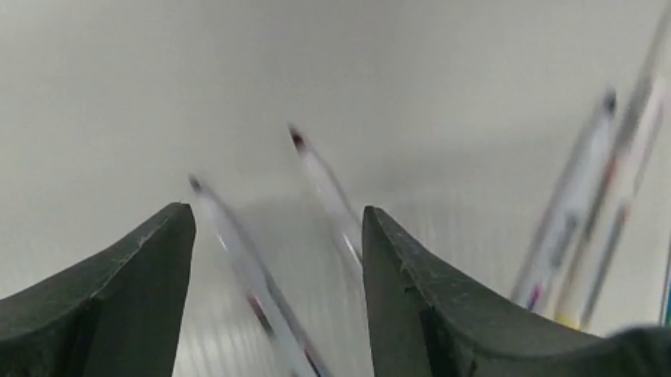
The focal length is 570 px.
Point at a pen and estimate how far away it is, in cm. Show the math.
Location: (587, 163)
Endpoints: (553, 192), (591, 209)
Size in pixels = sqrt((591 - 553)^2 + (209 - 192)^2) = 42 px
True size ≈ 1.5 cm
Depth = focal length * true size / size in pixels = 570 * 1.5 / 42 = 20.4 cm
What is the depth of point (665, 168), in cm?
20.6
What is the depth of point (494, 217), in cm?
20.1
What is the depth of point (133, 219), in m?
0.187
